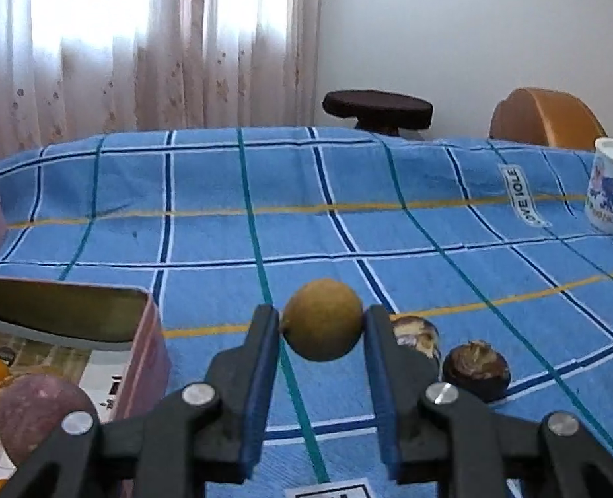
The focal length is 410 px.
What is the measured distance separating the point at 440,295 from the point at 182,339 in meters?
0.182

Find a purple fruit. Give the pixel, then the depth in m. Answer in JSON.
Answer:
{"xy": [41, 415], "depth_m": 0.124}

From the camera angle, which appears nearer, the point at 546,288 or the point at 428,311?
the point at 428,311

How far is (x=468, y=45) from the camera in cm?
210.6

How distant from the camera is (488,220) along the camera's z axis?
0.398 meters

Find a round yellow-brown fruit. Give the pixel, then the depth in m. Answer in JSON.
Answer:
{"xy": [322, 320], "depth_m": 0.114}

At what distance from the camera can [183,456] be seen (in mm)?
63

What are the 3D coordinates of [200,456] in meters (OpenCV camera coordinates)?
(-0.020, 0.040, 0.068)

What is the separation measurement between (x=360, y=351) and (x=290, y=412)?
61mm

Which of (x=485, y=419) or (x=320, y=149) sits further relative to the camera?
(x=320, y=149)

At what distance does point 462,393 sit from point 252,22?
6.668 ft

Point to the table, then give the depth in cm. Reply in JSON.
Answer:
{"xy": [464, 227], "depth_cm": 37.9}

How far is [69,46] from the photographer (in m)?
0.923

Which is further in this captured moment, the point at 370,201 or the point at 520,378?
the point at 370,201

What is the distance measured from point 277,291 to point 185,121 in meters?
1.266

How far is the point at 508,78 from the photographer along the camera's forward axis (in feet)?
6.903

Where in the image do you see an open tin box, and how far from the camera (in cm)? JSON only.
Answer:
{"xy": [147, 339], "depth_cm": 18.3}

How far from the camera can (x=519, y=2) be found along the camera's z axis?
6.082ft

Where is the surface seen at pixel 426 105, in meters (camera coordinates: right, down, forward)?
(0.651, -0.774, 2.028)

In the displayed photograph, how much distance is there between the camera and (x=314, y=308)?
0.115 metres

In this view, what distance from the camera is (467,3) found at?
1.981 meters
